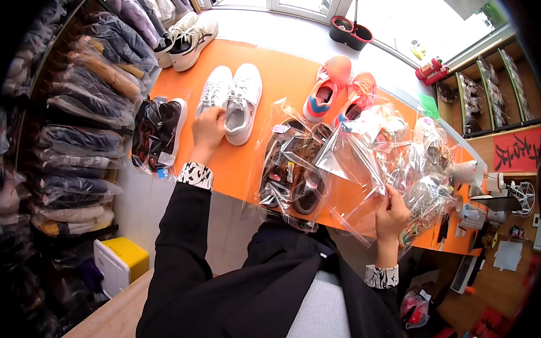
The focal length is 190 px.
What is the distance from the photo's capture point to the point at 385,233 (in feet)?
1.02

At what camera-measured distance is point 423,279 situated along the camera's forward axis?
977 millimetres

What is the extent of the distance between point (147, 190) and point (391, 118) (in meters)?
1.86

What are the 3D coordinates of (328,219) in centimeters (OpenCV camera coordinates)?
(20.0, 17.4, 59.9)

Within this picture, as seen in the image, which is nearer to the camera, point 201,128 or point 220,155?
point 201,128

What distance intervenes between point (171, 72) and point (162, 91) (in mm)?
94

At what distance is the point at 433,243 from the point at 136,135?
1.42m

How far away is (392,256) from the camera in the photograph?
30.1cm

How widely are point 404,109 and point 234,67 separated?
737mm

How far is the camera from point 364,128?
501 millimetres

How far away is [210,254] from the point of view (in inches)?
55.29

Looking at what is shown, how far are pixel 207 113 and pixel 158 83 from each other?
0.48m

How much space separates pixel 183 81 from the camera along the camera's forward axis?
63.6 centimetres

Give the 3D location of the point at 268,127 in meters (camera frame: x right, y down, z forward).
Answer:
(-0.006, -0.139, 0.607)

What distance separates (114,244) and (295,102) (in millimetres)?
1774

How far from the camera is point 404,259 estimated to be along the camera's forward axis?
158.5 centimetres

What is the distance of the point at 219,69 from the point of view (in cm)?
57.0

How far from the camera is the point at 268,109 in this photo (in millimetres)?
614

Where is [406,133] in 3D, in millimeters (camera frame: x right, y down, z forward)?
(525, -144, 567)
